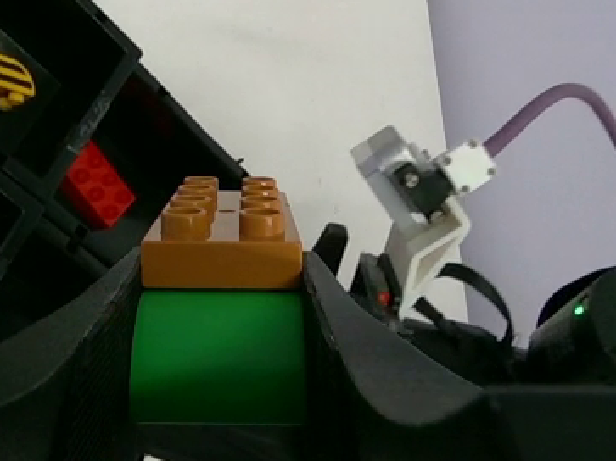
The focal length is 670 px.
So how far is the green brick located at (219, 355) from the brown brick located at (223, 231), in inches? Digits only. 1.1
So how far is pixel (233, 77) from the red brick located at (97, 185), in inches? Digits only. 7.9
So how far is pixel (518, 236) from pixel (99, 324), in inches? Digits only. 33.0
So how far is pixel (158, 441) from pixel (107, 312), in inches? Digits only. 7.3
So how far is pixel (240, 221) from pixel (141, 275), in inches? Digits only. 0.9
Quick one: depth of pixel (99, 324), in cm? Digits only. 9.9
